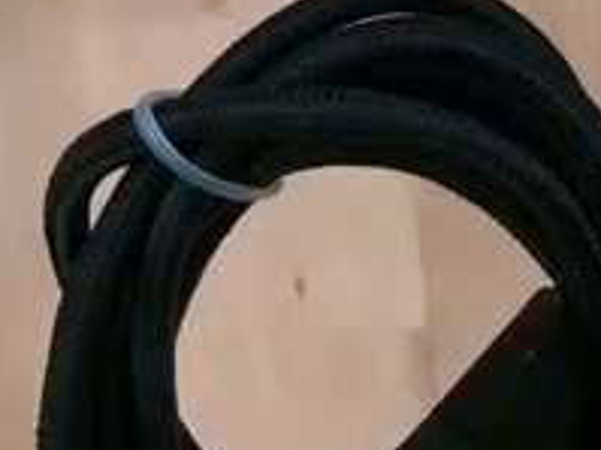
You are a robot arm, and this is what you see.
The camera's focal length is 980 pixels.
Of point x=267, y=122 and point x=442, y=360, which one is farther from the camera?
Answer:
point x=442, y=360
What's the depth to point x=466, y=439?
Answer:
roughly 2.8 inches
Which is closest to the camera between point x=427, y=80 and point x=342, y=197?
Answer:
point x=427, y=80
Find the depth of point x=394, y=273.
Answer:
roughly 11.6 inches
